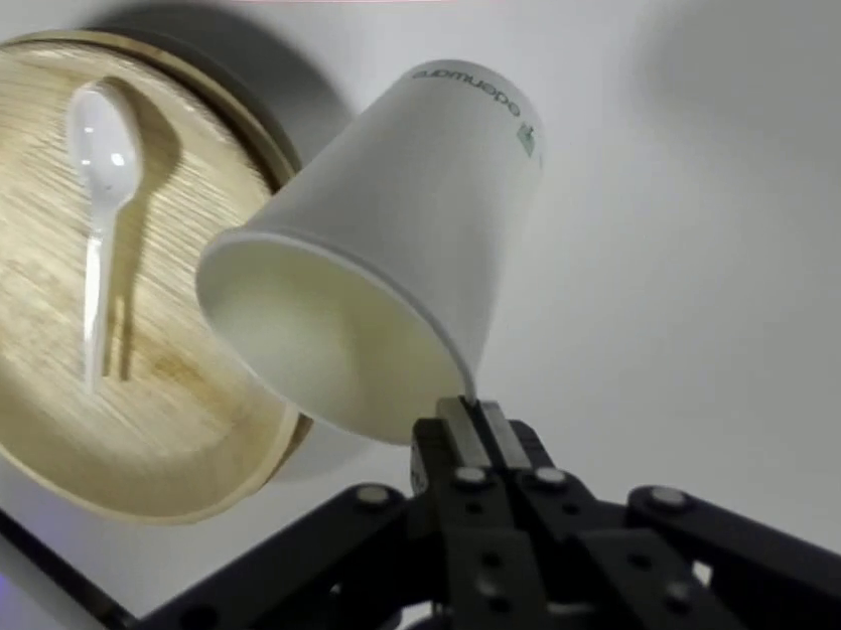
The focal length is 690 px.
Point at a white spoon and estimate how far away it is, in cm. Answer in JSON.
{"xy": [106, 152], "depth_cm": 32.0}
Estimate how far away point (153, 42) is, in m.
0.320
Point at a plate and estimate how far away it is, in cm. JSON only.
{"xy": [1, 323], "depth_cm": 39.5}
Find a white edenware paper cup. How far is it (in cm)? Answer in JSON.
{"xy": [440, 181], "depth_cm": 17.0}
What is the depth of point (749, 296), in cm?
27.3
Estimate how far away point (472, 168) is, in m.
0.179
